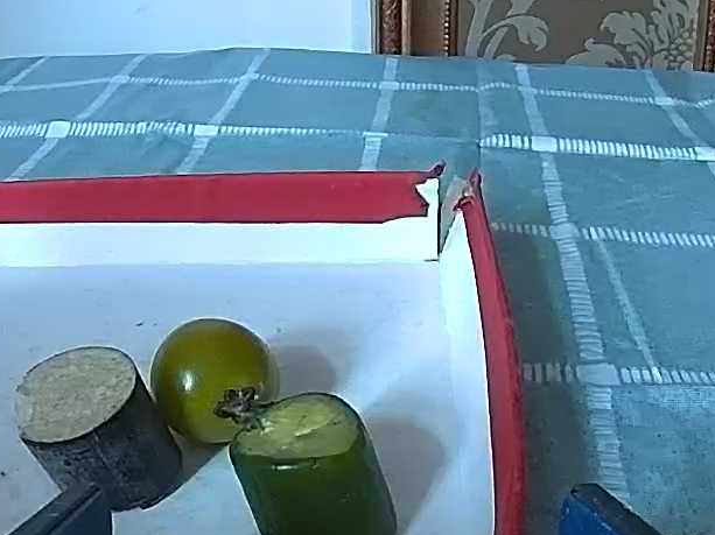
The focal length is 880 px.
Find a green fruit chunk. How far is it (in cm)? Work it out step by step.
Location: (309, 473)
Edges: (250, 505), (375, 457)
Size in pixels = √((375 − 250)² + (505 − 457)²) = 134 px
Real size ≈ 3.0 cm
Distance from the camera = focal length × real size / size in pixels = 880 × 3.0 / 134 = 19.7 cm
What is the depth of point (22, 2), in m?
0.817
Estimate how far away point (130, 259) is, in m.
0.321
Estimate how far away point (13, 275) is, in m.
0.317
